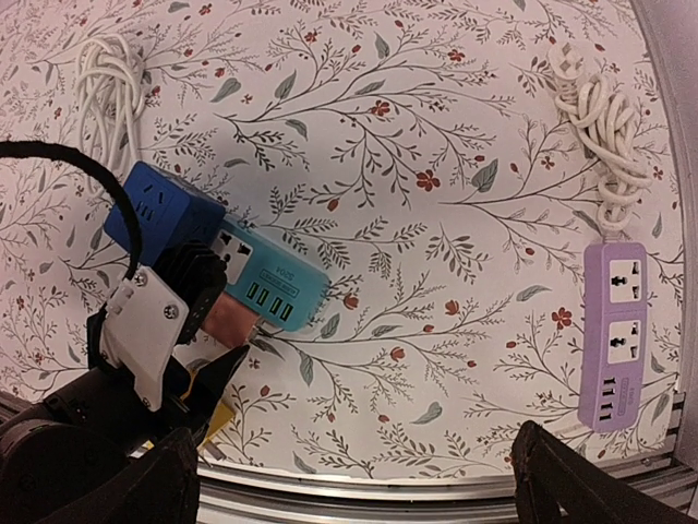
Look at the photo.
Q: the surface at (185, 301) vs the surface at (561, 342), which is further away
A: surface at (561, 342)
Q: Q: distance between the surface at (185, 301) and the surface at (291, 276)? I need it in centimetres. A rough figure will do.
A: 11
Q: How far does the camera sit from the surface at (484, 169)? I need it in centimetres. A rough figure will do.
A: 29
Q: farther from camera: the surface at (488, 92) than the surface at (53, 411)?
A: Yes
